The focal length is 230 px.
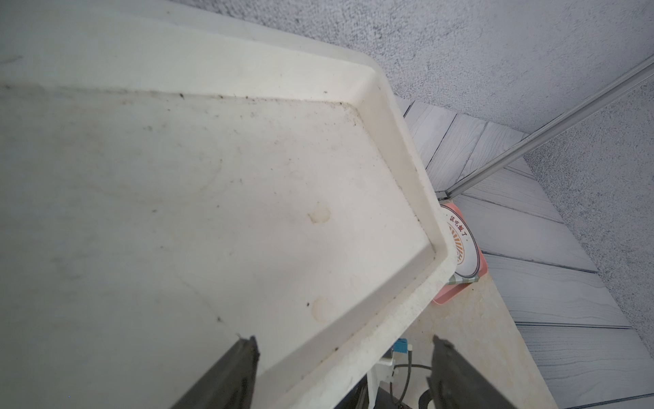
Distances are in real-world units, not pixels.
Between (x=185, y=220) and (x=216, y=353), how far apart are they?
59mm

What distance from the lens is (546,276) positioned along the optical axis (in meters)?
0.620

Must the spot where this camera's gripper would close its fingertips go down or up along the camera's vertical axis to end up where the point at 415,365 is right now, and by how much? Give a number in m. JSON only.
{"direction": "down", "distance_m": 0.215}

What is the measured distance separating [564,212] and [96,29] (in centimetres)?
85.7

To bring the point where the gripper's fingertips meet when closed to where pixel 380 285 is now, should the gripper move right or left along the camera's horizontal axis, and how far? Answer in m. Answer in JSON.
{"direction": "right", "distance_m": 0.034}

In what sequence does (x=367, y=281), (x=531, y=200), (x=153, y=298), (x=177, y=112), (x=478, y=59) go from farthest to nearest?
(x=531, y=200)
(x=478, y=59)
(x=367, y=281)
(x=177, y=112)
(x=153, y=298)

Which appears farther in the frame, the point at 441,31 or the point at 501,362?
the point at 501,362

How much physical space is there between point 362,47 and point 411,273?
19.7 cm

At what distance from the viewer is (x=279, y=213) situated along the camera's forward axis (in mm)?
138

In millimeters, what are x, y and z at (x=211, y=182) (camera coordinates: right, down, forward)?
(-65, -15, 122)

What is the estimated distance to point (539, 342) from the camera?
645mm

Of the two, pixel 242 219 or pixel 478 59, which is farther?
pixel 478 59

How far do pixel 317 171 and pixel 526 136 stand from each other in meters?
0.699

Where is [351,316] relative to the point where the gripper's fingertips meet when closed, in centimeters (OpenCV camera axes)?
(1.1, 0.9, 4.6)

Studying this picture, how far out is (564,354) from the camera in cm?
61.0

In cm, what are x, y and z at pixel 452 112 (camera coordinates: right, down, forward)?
(19.9, -15.7, 37.9)

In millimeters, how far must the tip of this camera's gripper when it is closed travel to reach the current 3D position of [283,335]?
35

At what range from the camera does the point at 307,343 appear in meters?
0.123

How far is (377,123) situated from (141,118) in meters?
0.171

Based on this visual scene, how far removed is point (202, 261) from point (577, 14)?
482 mm

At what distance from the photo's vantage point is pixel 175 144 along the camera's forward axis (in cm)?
11.8

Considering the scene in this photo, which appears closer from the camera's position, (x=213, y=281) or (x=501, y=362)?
(x=213, y=281)

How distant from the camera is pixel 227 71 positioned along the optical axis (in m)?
0.134

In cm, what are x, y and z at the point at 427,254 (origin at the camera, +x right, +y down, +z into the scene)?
(8.3, 3.3, 19.8)

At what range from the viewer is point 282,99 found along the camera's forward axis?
168 millimetres

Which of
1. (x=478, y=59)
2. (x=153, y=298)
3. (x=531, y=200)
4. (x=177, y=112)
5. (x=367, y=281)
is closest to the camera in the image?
(x=153, y=298)

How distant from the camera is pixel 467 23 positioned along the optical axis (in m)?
0.237
